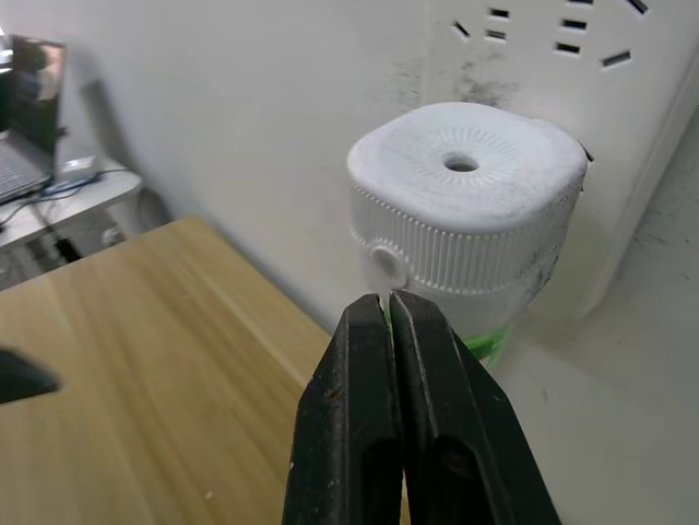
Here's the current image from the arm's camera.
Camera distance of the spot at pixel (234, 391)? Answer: 37.5 centimeters
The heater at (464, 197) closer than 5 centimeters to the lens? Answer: no
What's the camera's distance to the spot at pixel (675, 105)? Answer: 11.1 centimeters
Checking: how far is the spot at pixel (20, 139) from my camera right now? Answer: 83.4 centimeters
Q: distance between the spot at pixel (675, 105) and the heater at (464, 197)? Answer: 6.6 centimeters
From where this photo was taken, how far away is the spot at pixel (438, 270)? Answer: 10.4 centimeters
